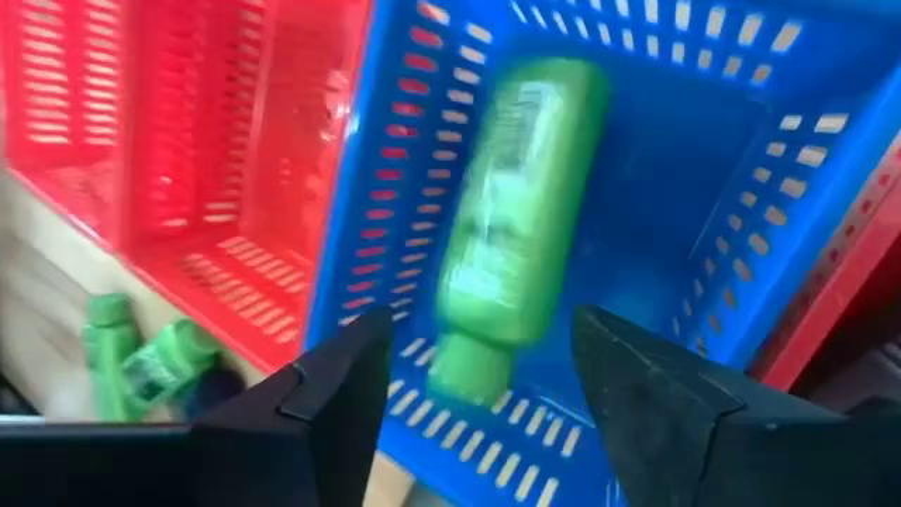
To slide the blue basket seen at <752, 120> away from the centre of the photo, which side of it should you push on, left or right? Left.
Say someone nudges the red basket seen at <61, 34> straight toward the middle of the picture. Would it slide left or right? Right.
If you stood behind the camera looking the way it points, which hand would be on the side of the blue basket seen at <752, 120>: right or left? Right.
